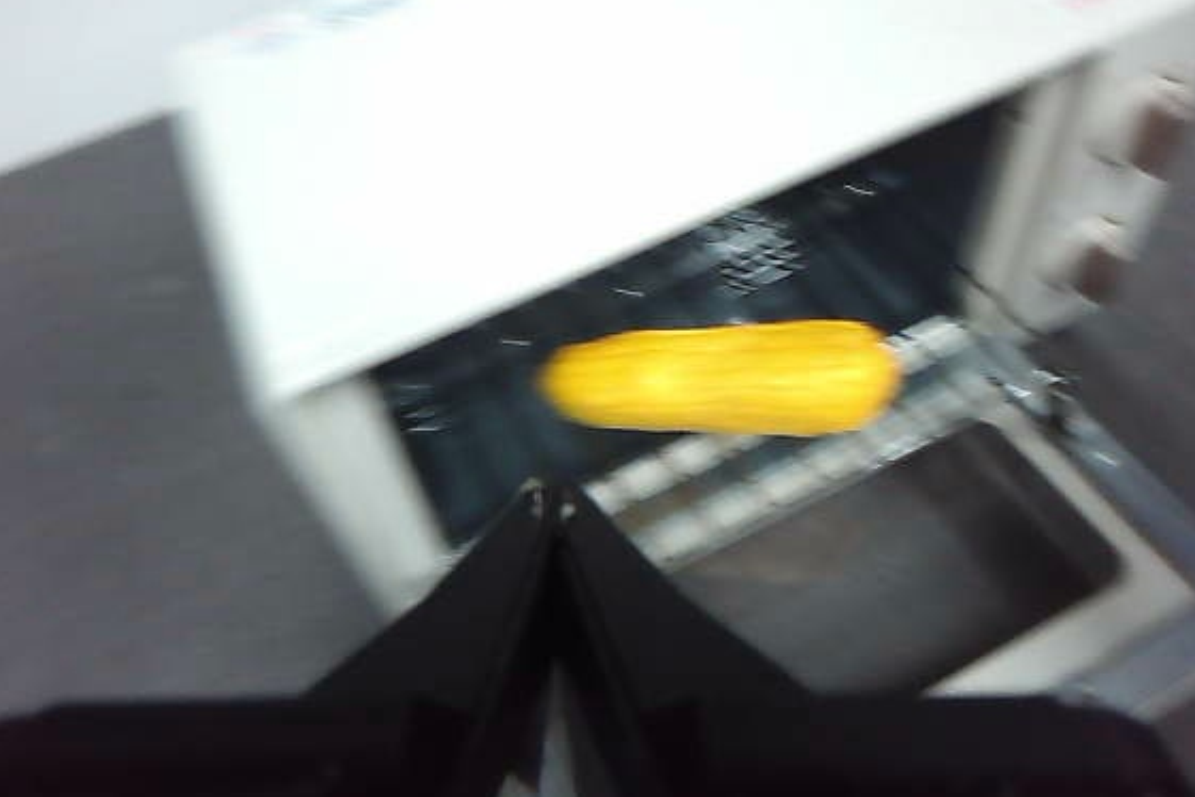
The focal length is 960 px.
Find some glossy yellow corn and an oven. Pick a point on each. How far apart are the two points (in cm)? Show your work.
Glossy yellow corn: pixel (808, 378), depth ≈ 34.5 cm
Oven: pixel (819, 75), depth ≈ 32.9 cm
Gap across the image ≈ 10.4 cm
Depth gap = 34.5 − 32.9 = 1.6 cm
Distance = √(gap across the image² + depth gap²) = √(10.4² + 1.6²) = 10.5 cm
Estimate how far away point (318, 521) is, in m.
0.489
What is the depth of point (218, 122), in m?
0.367
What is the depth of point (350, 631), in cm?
44.8
